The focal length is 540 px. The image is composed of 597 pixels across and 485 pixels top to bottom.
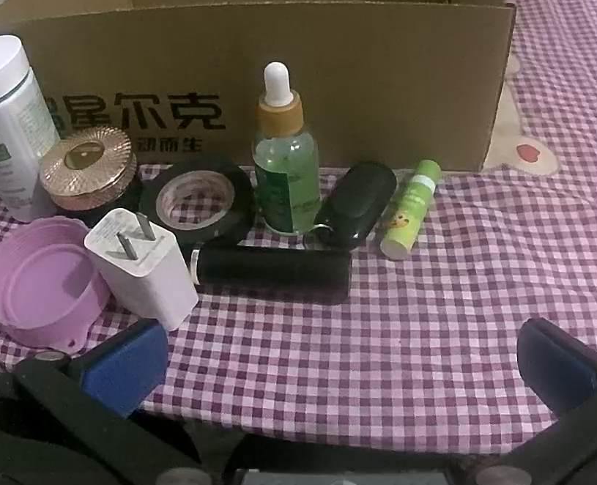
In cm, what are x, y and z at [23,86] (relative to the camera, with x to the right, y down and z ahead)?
(-14.2, -7.5, 24.3)

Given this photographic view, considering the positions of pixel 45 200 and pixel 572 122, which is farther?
pixel 572 122

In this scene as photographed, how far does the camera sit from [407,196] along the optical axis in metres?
0.274

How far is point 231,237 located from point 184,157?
0.261ft

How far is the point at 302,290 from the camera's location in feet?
0.801

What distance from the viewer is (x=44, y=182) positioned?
261 mm

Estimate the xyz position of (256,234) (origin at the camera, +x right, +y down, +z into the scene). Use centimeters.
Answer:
(-2.1, -0.4, 27.6)

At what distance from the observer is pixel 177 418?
0.218 meters

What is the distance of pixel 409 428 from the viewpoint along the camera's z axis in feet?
0.684

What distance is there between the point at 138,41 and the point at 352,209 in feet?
0.459

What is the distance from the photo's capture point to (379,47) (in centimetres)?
24.4

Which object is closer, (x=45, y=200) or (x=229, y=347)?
(x=229, y=347)

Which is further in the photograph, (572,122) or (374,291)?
(572,122)

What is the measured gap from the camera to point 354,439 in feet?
0.683

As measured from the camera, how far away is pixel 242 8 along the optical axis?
0.235 m

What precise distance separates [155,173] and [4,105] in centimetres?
10.4

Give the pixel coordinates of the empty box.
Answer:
(276, 60)

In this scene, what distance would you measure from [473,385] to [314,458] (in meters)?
0.073
